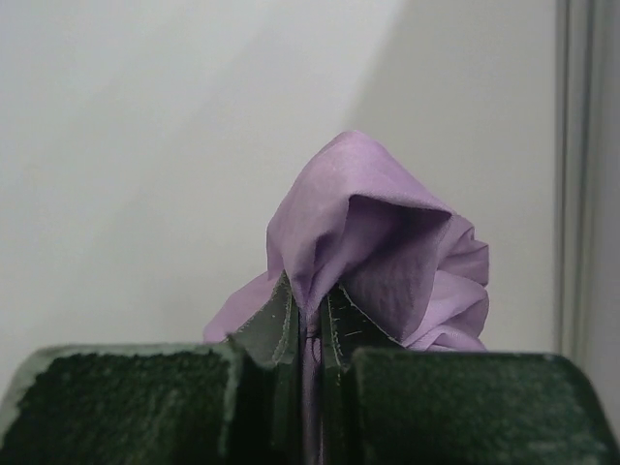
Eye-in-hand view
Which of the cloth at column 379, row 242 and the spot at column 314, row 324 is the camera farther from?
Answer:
the cloth at column 379, row 242
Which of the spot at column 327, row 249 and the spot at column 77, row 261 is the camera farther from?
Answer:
the spot at column 77, row 261
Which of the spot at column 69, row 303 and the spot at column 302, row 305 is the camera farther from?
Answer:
the spot at column 69, row 303
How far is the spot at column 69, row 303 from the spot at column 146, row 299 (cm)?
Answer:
11.8 centimeters
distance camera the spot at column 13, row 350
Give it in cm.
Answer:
59.8 centimeters
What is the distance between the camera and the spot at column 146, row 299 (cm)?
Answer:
56.4 centimeters
